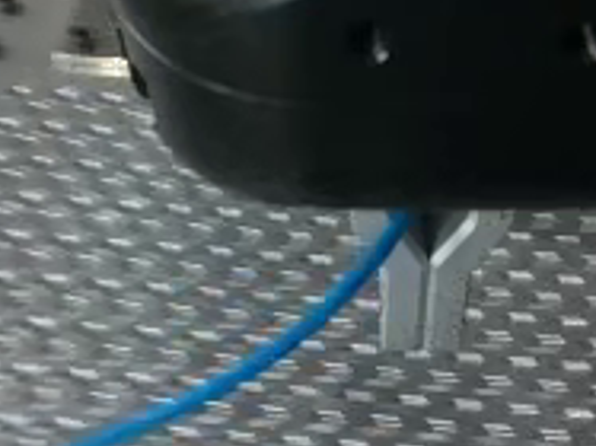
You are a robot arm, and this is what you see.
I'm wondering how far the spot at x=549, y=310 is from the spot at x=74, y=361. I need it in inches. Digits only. 7.0
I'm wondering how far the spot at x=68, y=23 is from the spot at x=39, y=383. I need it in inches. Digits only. 7.6
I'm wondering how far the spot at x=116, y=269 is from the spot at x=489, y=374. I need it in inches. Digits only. 5.8
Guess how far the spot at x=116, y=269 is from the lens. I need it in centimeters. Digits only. 37.8
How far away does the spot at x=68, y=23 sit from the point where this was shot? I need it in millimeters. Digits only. 466
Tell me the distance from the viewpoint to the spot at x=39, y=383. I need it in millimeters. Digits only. 345
